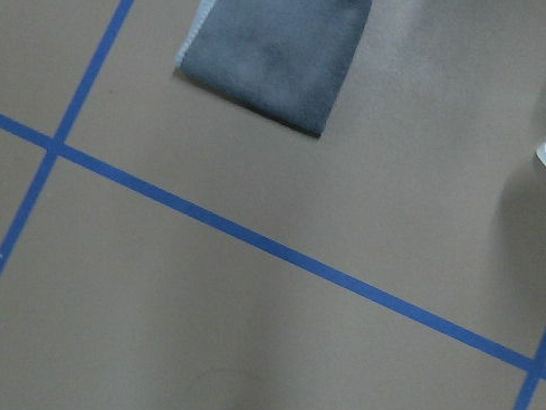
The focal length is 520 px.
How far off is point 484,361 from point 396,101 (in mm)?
205

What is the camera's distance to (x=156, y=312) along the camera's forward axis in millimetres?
394

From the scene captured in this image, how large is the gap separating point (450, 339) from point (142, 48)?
1.061 feet

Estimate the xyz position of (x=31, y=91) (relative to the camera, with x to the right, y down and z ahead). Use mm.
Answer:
(-190, -90, 406)

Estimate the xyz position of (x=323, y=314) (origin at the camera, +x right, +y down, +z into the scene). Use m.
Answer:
(0.038, 0.082, 0.389)

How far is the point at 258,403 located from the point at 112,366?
11.3 cm

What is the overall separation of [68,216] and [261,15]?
214 mm

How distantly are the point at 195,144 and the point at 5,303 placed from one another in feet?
0.619

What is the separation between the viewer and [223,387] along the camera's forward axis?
38.9 centimetres

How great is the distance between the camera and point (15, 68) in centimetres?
40.7

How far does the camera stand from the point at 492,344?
1.255 feet

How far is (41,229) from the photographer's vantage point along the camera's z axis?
1.313ft

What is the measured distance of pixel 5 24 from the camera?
16.11 inches

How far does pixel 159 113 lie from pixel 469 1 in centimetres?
25.7

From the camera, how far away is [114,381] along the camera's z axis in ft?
1.287

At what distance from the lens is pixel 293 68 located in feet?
1.279

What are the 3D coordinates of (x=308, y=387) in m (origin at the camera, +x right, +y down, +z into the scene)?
(0.027, 0.135, 0.387)

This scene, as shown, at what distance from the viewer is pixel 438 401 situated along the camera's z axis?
382mm
